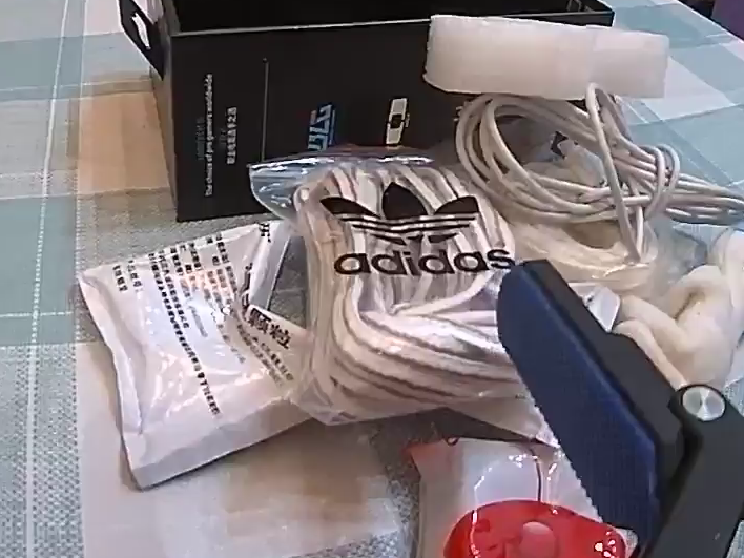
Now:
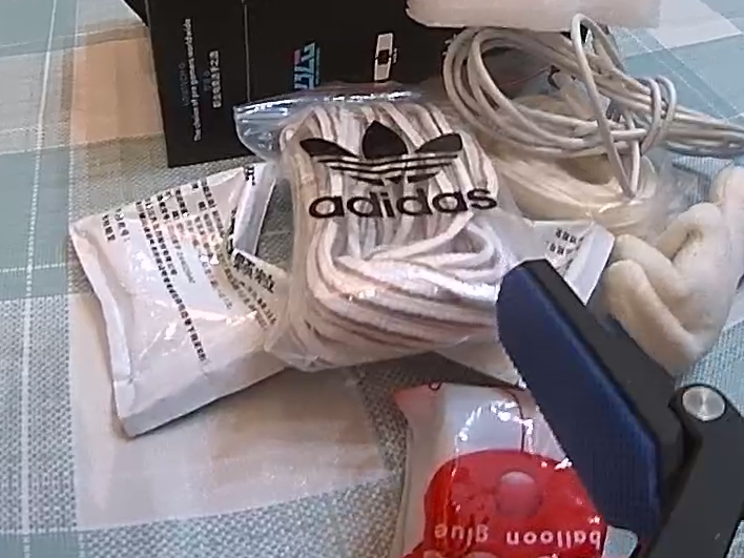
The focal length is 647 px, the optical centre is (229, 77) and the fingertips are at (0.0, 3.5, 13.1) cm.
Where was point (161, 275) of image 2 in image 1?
[173, 328]
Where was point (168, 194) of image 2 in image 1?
[182, 248]
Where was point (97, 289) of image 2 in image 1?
[107, 339]
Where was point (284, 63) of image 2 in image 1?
[300, 123]
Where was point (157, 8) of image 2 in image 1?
[178, 61]
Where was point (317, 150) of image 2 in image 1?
[339, 209]
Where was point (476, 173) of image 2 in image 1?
[493, 235]
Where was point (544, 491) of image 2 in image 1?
[565, 539]
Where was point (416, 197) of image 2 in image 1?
[437, 256]
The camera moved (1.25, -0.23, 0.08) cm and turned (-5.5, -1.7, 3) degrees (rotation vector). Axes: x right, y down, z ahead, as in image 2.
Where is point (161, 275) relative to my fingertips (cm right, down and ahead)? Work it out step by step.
In image 1: (173, 328)
Lens distortion: small
Without the rotation = (173, 328) rotated by (5.5, 1.7, -3) degrees = (205, 261)
Parallax in x = 205 - 161 = 44 px
Pixels from centre = 205 - 229 = -24 px
Depth = (focal length · move right - pixels from centre · move ahead) / parallax = (647 · 1.25 - (-24) · 0.08) / 44 = (808.75 - (-1.92)) / 44 = 810.67 / 44 = 18.4 cm
Right of the camera ≈ -2.0 cm
Down from the camera ≈ 5.8 cm
Offset = (right, down, depth) - fingertips = (-2.0, 5.8, 18.4) - (0.0, 3.5, 13.1) = (-2.0, 2.3, 5.3) cm
Would closing now pinch that exact spot? no
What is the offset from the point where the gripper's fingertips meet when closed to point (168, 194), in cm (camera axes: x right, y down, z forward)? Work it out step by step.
In image 1: (182, 248)
Lens distortion: small
Without the rotation = (182, 248) rotated by (5.5, 1.7, -3) degrees = (209, 184)
Parallax in x = 209 - 168 = 41 px
Pixels from centre = 209 - 229 = -20 px
Depth = (focal length · move right - pixels from centre · move ahead) / parallax = (647 · 1.25 - (-20) · 0.08) / 41 = (808.75 - (-1.6)) / 41 = 810.35 / 41 = 19.8 cm
Right of the camera = (x - centre x) · depth / focal length = (168 - 229) · 19.8 / 647 = -1.9 cm
Down from the camera = (y - centre y) · depth / focal length = (194 - 77) · 19.8 / 647 = 3.6 cm
Offset = (right, down, depth) - fingertips = (-1.9, 3.6, 19.8) - (0.0, 3.5, 13.1) = (-1.9, 0.1, 6.7) cm
Would closing now pinch that exact spot? no
